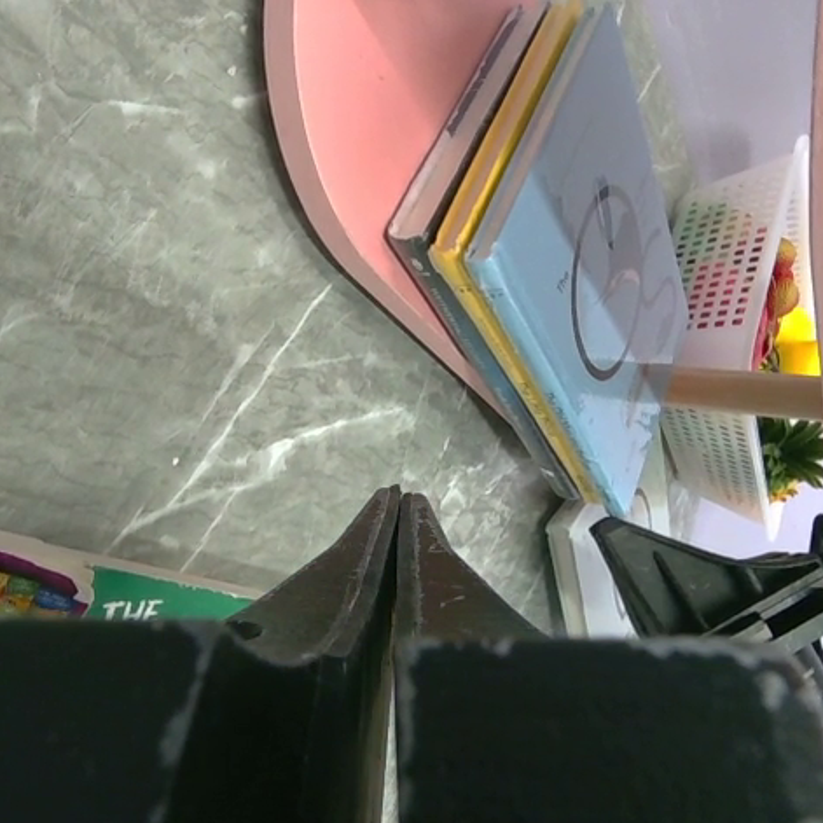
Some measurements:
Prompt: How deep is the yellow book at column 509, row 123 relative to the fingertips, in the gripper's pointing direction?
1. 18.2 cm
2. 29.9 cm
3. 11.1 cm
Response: 1

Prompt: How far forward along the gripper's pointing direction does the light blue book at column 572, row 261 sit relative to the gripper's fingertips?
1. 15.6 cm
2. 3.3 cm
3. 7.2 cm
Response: 1

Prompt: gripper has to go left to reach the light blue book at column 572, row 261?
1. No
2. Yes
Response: 1

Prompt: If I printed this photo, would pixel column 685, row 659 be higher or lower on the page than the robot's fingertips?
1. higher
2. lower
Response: 2

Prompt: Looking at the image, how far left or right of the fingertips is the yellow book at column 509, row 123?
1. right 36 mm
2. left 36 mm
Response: 1

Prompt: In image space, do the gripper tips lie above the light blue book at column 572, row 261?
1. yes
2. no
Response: 2

